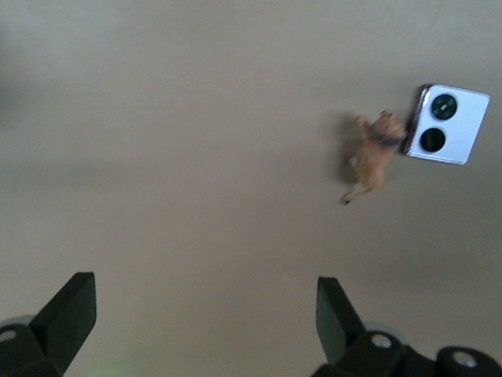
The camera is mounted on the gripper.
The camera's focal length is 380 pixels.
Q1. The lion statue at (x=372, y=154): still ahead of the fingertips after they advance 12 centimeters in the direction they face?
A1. yep

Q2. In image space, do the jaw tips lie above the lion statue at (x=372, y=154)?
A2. Nope.

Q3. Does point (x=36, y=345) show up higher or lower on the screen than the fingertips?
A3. Point (x=36, y=345) is lower in the photo.

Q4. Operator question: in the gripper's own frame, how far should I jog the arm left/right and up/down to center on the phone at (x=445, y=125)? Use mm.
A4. In the tool frame, pointing the fingers straight at the phone at (x=445, y=125) calls for a shift of 259 millimeters to the right and 73 millimeters up.

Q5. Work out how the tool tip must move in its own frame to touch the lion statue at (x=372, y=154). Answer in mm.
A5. Move the gripper 163 millimeters to the right, 42 millimeters up and 247 millimeters forward.

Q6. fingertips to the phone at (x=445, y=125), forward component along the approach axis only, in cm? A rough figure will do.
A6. 28 centimeters more.

